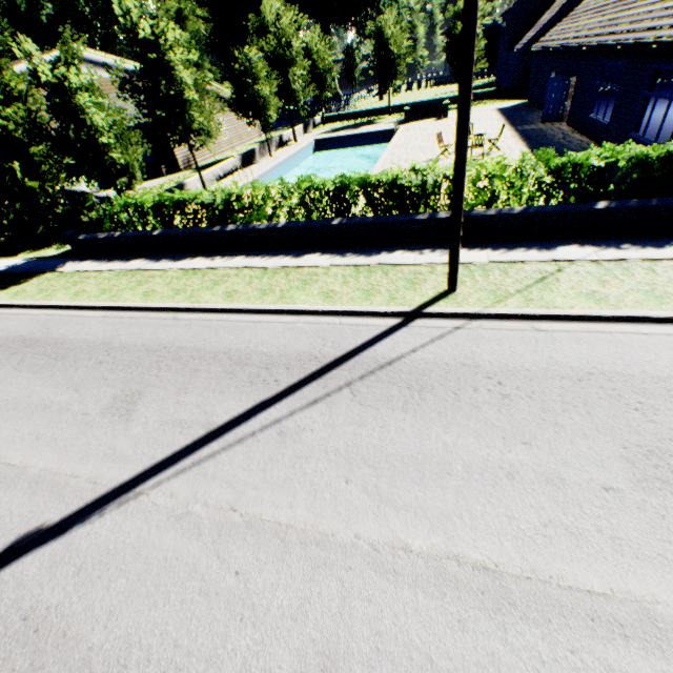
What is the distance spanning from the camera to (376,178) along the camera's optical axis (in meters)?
9.28

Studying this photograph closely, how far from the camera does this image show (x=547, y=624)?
303 cm

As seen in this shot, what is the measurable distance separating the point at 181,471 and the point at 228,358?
2475 millimetres

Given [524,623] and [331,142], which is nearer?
[524,623]

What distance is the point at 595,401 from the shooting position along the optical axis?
475 centimetres

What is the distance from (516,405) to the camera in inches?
193

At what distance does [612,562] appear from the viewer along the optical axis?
3.30m

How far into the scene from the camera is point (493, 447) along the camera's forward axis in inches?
174

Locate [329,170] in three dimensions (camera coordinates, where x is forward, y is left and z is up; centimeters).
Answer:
(3075, 62, 1513)

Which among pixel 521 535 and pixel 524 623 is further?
pixel 521 535

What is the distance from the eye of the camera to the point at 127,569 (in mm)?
3928

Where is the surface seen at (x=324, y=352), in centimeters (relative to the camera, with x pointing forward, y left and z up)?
(649, 23, -31)

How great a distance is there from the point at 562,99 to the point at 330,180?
1817 centimetres

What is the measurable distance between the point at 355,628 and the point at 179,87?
1996cm

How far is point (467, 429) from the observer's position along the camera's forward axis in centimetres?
470

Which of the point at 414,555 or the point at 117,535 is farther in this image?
the point at 117,535

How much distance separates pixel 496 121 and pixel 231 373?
1029 inches

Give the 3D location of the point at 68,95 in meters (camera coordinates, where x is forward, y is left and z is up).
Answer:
(11.12, 8.84, 7.97)

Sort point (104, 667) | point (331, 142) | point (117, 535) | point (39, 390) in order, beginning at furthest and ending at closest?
1. point (331, 142)
2. point (39, 390)
3. point (117, 535)
4. point (104, 667)

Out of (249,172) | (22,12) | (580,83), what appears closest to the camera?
(580,83)

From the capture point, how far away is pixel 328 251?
32.6 feet

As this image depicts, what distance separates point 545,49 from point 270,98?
18.8 m

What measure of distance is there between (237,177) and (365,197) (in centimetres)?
1489
